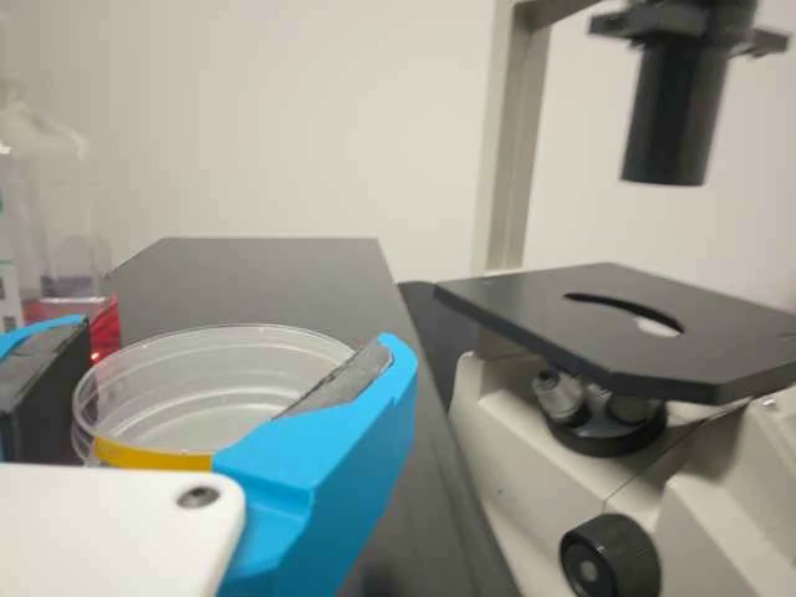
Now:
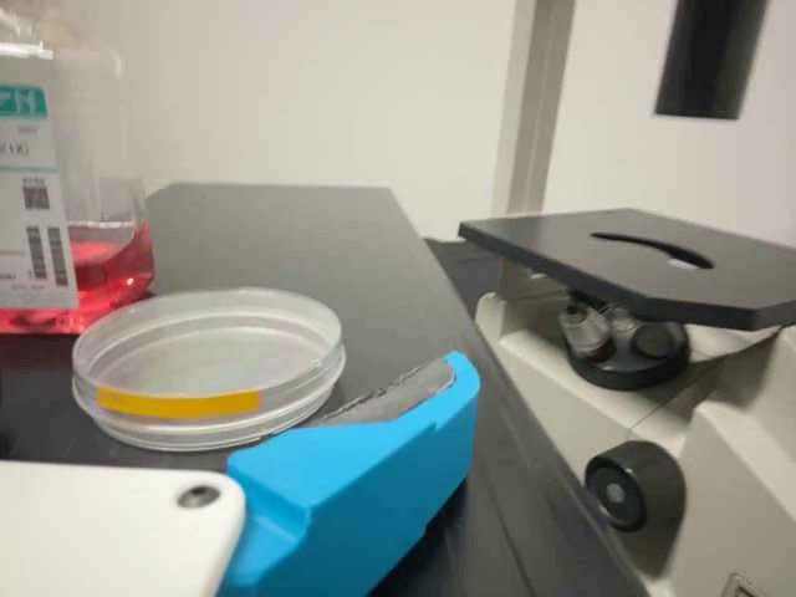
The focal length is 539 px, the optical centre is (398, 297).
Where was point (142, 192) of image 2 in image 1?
[107, 264]
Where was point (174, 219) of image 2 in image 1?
[156, 278]
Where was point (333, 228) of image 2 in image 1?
[313, 285]
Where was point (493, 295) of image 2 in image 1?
[471, 354]
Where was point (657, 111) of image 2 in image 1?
[623, 177]
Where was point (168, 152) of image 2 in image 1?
[167, 200]
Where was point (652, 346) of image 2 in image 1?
[626, 411]
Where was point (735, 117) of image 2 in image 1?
[701, 182]
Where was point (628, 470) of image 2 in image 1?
[600, 548]
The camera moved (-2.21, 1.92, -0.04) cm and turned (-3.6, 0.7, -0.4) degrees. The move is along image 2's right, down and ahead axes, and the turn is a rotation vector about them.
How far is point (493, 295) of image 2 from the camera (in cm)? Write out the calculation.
Match in image 1: (471, 354)
Lens distortion: small
Corrected for the turn = (471, 354) rotated by (3.6, -0.7, 0.4) degrees = (464, 320)
Parallax in x = 464 - 493 = -29 px
Pixels from centre = 464 - 398 = 66 px
Depth = (focal length × move right - pixels from centre × move ahead) / parallax = (539 × (-2.21) - 66 × (-0.04)) / (-29) = (-1191.19 - (-2.64)) / (-29) = -1188.55 / (-29) = 41.0 cm
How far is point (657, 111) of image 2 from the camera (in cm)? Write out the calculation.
Match in image 1: (623, 177)
Lens distortion: small
Corrected for the turn = (623, 177) rotated by (3.6, -0.7, 0.4) degrees = (620, 143)
Parallax in x = 620 - 657 = -37 px
Pixels from centre = 620 - 398 = 222 px
Depth = (focal length × move right - pixels from centre × move ahead) / parallax = (539 × (-2.21) - 222 × (-0.04)) / (-37) = (-1191.19 - (-8.88)) / (-37) = -1182.31 / (-37) = 32.0 cm
